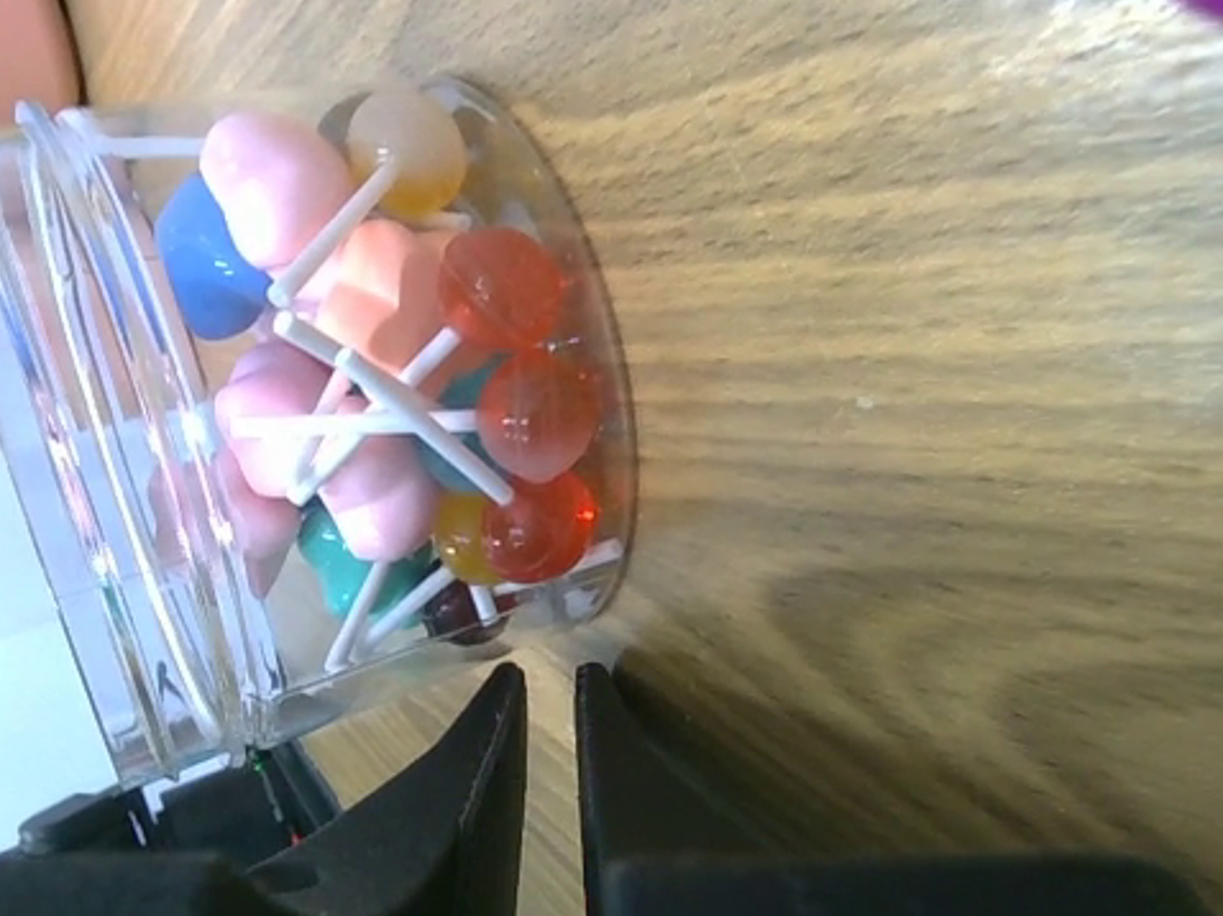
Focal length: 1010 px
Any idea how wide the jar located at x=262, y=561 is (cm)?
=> I'd say 6.5 centimeters.
